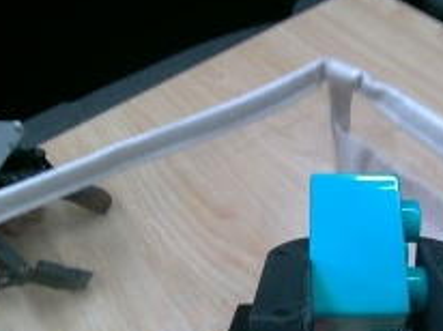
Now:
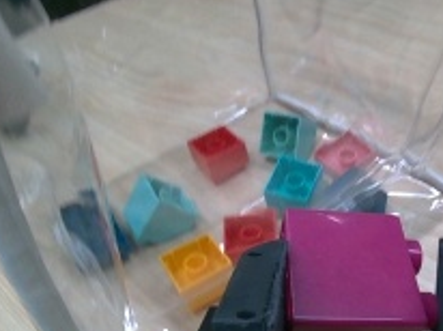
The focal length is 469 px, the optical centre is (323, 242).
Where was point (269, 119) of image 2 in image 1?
out of view
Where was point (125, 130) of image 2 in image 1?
[188, 306]
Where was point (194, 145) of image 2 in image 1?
out of view
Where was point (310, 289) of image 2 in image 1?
moved
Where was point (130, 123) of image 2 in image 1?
[193, 296]
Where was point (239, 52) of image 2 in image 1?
hidden
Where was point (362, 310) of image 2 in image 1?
moved
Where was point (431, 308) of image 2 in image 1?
on the gripper
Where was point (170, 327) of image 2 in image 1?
out of view
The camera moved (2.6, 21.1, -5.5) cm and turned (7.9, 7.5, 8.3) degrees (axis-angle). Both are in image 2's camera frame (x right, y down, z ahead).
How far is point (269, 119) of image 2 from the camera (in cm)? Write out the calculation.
Match in image 1: out of view, so can't triangulate
Depth by eye ≈ 33.9 cm
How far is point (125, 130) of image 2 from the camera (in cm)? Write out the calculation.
Match in image 1: (188, 306)
Lens distortion: small
Without the rotation = (188, 306) rotated by (-7.9, -7.5, -8.3) degrees = (130, 404)
Disparity in y = 404 − 130 = 274 px
Pixels from centre = 404 − 242 = 162 px
Depth = (focal length × move down − pixels from centre × move ahead) / disparity = (469 × 21.1 − 162 × (-5.5)) / 274 = (9895.9 − (-891)) / 274 = 10786.9 / 274 = 39.4 cm
